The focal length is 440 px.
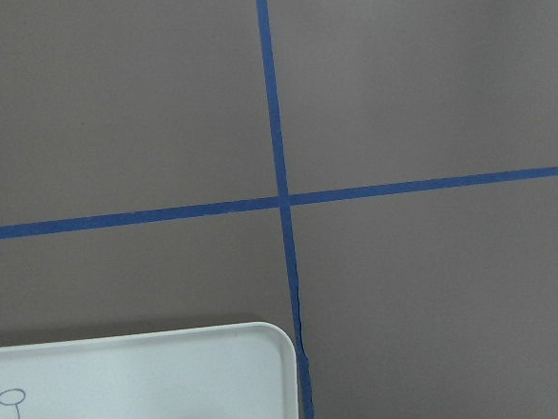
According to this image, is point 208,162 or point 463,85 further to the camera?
point 463,85

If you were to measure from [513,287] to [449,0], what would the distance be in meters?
0.30

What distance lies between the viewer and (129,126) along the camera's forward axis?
0.37 metres

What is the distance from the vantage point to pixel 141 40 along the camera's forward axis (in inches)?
14.78

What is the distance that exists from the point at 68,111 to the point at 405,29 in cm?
32.5

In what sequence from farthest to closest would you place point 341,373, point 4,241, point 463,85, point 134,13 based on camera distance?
point 463,85 → point 341,373 → point 134,13 → point 4,241

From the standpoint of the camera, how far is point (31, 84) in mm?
352

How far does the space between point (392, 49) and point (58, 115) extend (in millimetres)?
313

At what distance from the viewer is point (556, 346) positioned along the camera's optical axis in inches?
18.62

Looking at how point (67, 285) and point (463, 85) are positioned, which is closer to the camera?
point (67, 285)

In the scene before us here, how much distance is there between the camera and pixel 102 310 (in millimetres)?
360

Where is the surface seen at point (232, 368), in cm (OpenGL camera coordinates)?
(-4.0, -13.7, -38.3)

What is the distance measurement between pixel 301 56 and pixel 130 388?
32.6cm

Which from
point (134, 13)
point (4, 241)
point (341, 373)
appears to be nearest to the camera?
point (4, 241)

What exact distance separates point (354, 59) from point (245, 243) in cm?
20.5

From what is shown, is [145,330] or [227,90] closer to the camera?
[145,330]

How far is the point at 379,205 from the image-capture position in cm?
42.7

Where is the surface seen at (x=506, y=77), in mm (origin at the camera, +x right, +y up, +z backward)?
(240, 140, -470)

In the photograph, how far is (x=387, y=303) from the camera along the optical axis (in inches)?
16.73

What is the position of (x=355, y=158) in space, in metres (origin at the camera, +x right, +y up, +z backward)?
(0.073, 0.049, -0.422)

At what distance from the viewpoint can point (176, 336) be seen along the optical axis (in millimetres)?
372

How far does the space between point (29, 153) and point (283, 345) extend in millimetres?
265

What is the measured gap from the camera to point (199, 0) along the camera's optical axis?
0.39 m
